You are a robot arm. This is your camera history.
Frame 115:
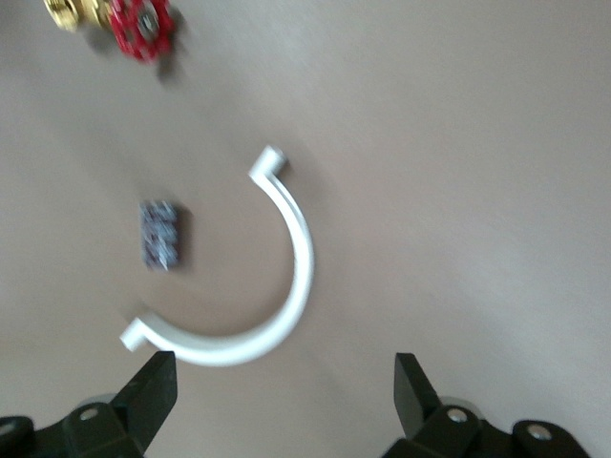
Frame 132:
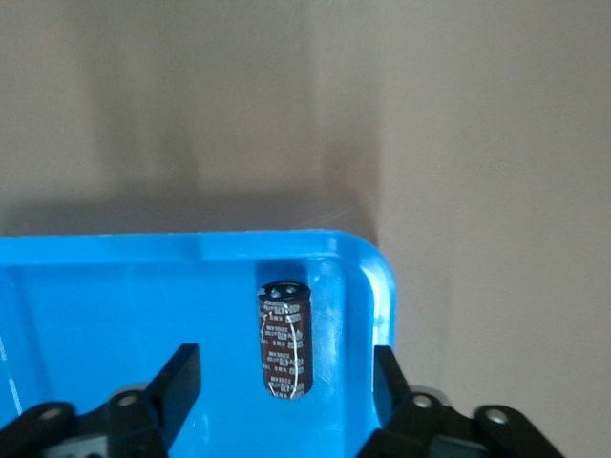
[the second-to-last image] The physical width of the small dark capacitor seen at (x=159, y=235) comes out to 2.7 centimetres.
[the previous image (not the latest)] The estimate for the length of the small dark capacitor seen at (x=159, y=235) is 5.1 centimetres.
